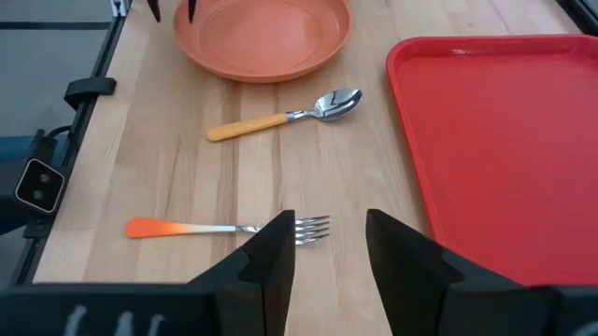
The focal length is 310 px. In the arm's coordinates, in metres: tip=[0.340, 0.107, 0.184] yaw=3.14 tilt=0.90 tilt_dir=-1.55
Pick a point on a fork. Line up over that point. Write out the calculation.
Fork: pixel (224, 229)
Where the gripper would land: (317, 297)
Gap right in the image ≈ -0.089 m
Gap up in the image ≈ 0.063 m
Image right, in the arm's axes = (cos(yaw), sin(yaw)) = (cos(3.14), sin(3.14)) = (-1.000, 0.002)
Image up, in the arm's axes = (-sin(yaw), cos(yaw)) = (-0.002, -1.000)
Move = gap right × image right + gap up × image up = -0.089 × (-1.000, 0.002) + 0.063 × (-0.002, -1.000) = (0.089, -0.063) m
Goal = tip + move = (0.340, 0.107) + (0.089, -0.063) = (0.429, 0.044) m
Distance to move = √(0.089² + (-0.063)²) = 0.109 m
Already lined up (within 0.02 m)? 0.109 ≥ 0.02, so no
